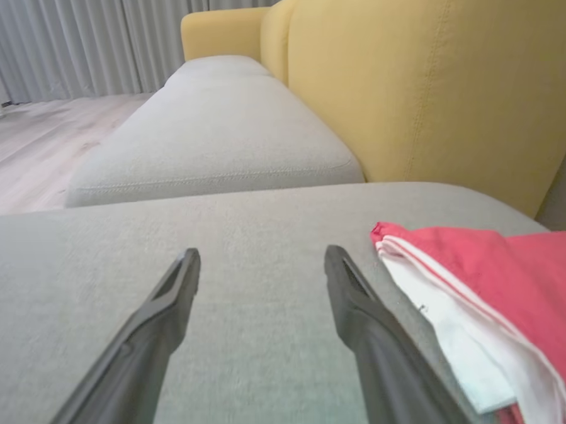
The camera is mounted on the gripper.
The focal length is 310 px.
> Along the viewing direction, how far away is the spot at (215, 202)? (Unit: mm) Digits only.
367
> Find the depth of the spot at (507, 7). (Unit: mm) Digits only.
412
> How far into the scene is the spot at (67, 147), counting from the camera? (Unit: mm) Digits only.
1752
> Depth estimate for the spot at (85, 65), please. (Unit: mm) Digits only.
3101
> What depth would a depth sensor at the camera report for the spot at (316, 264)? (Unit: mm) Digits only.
253
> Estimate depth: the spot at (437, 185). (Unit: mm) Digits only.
431
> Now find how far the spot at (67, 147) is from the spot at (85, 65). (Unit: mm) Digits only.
1923
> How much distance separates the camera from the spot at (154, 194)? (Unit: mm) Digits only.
516
